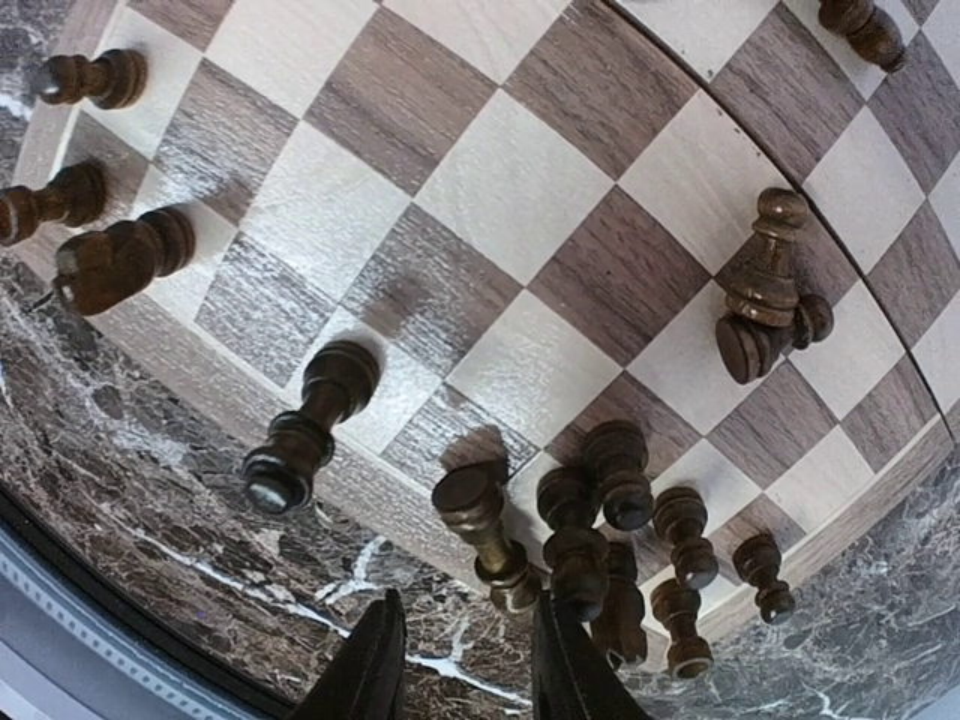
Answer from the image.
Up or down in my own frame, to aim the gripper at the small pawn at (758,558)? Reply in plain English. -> In the tool frame, pointing straight at the small pawn at (758,558) requires the gripper to move down.
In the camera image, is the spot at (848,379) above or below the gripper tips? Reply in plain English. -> The spot at (848,379) appears above the gripper tips in the camera image.
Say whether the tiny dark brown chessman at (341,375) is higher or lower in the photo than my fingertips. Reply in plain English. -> The tiny dark brown chessman at (341,375) is higher in the photo.
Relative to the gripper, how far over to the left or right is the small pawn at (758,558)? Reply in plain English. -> 8.7 cm to the right, more or less.
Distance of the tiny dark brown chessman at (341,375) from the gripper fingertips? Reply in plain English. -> About 5.9 cm from the tiny dark brown chessman at (341,375).
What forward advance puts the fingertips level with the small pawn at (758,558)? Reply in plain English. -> About 2.9 cm.
